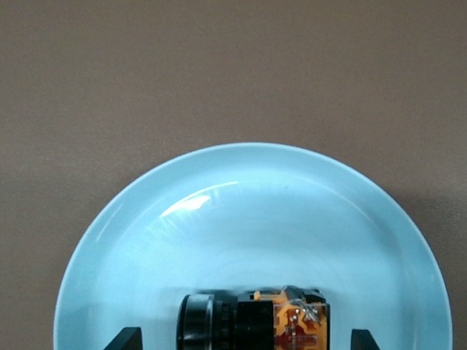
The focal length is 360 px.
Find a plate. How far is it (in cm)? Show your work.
Location: (236, 217)
Edge pixels: (61, 286), (444, 286)
Size in the image = 444 - 61 = 383 px
Actual size ≈ 18.0 cm
Depth = focal length * actual size / size in the image = 360 * 18.0 / 383 = 16.9 cm
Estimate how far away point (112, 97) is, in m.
0.179
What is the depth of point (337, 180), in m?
0.169
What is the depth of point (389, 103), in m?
0.181
